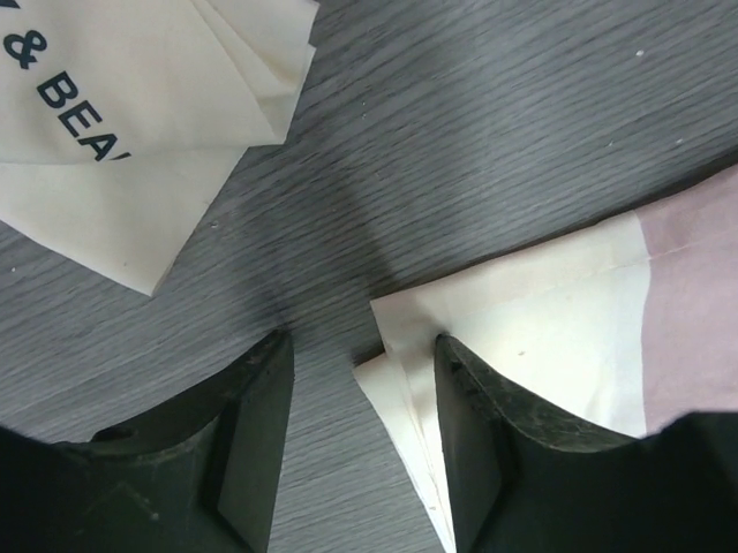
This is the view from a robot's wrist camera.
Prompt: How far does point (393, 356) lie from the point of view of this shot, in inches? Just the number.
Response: 6.0

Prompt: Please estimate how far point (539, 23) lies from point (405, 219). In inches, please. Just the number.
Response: 2.2

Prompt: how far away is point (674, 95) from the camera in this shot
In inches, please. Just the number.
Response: 4.7

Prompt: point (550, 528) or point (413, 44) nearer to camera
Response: point (550, 528)

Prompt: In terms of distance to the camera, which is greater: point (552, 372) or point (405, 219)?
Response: point (552, 372)

